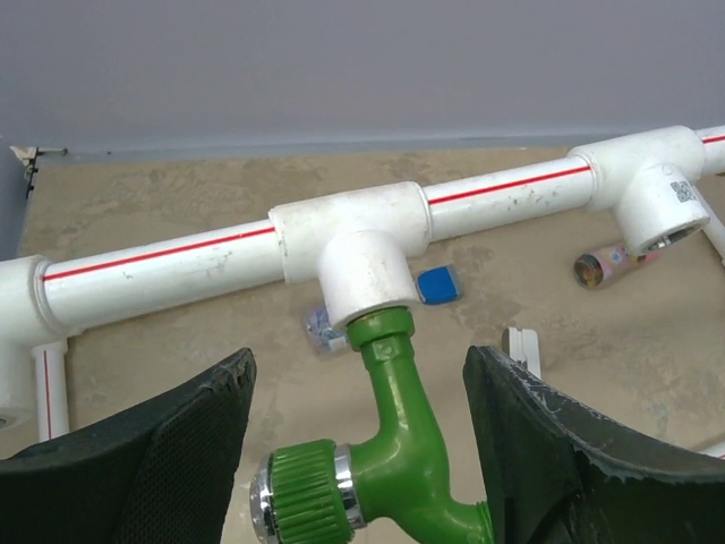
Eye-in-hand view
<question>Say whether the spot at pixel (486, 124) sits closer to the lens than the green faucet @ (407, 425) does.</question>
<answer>no</answer>
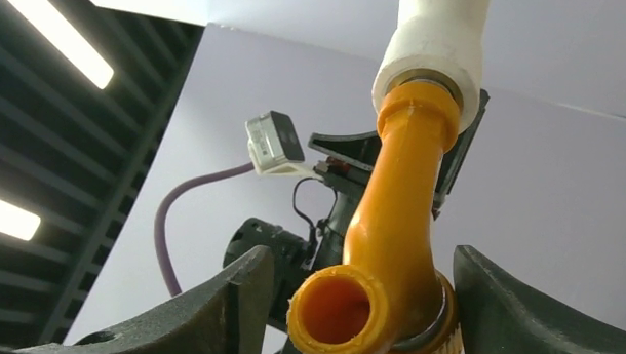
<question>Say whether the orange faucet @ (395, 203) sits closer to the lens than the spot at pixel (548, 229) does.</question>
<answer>yes</answer>
